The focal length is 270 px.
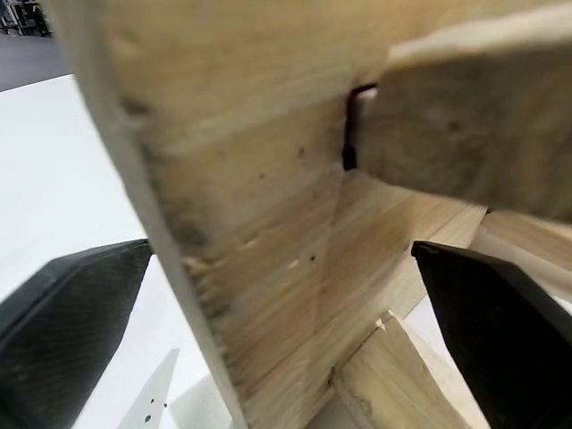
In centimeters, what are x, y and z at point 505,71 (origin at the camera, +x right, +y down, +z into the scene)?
(3.1, -2.2, 3.8)

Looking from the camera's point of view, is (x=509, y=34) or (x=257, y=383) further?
(x=257, y=383)

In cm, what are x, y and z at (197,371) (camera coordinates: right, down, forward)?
(-4.0, 6.6, 12.6)

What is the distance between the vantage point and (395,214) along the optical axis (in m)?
0.077

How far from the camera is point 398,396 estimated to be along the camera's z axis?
0.108 m

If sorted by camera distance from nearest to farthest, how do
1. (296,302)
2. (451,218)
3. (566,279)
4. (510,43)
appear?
(510,43)
(296,302)
(451,218)
(566,279)

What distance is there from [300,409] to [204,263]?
96 millimetres

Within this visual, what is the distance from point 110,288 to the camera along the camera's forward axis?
0.075 meters

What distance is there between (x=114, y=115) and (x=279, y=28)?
2.1 cm

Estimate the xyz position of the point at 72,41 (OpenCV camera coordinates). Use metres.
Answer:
(-0.024, -0.021, 0.030)

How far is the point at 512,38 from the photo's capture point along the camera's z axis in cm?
3.6

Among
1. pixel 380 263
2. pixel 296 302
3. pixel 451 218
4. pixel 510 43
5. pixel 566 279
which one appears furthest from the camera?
pixel 566 279

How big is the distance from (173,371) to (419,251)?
4.63 inches

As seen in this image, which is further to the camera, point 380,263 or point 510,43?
point 380,263

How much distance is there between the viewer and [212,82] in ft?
0.108

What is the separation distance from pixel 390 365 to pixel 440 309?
49mm

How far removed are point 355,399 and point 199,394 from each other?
0.218 feet

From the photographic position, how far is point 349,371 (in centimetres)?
11.4

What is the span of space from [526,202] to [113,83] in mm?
59

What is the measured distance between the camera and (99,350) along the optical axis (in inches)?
2.77

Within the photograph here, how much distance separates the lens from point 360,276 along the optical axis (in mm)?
81

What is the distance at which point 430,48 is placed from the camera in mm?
42

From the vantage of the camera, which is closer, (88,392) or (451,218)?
(88,392)
